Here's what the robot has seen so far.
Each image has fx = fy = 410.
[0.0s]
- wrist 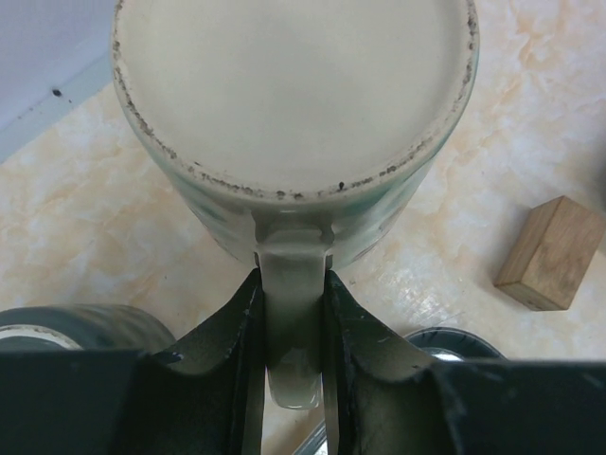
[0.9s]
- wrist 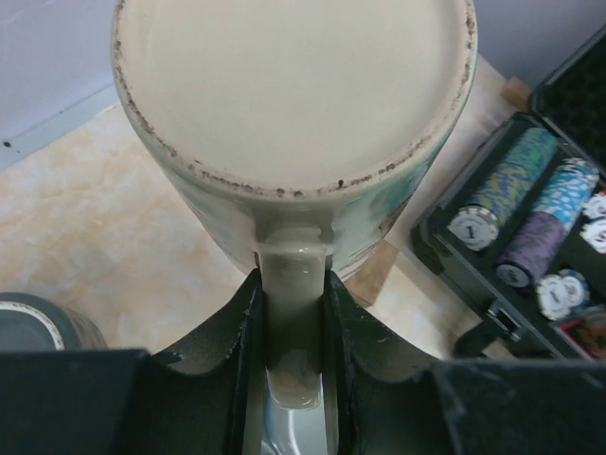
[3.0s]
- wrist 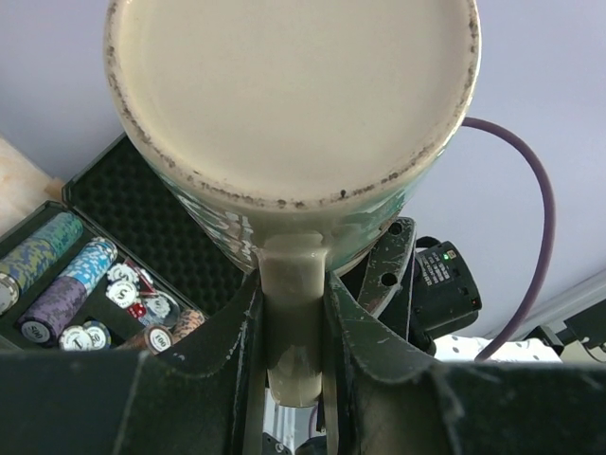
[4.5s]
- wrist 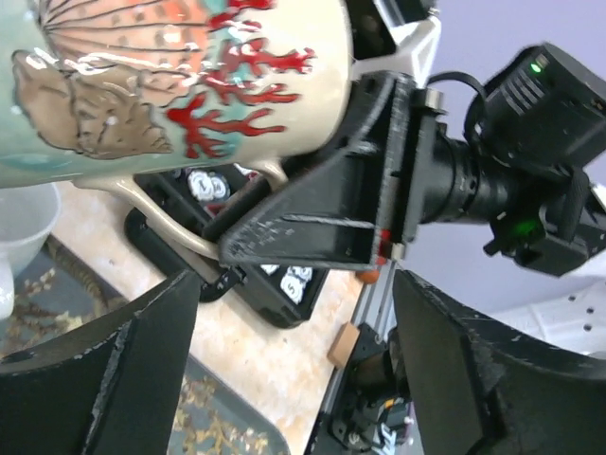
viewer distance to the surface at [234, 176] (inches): 21.4
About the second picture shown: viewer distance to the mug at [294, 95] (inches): 3.0
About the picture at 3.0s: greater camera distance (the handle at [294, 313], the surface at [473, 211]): surface at [473, 211]
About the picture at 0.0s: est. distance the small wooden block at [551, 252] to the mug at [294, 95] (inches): 8.3
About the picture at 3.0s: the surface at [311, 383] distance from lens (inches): 5.1
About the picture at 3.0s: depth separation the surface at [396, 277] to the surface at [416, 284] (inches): 3.9
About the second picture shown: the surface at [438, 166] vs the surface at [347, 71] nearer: surface at [347, 71]
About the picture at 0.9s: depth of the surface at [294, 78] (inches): 3.1
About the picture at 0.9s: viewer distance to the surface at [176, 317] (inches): 13.0
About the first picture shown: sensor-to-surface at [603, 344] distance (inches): 9.8
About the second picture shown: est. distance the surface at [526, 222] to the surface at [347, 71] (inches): 14.2
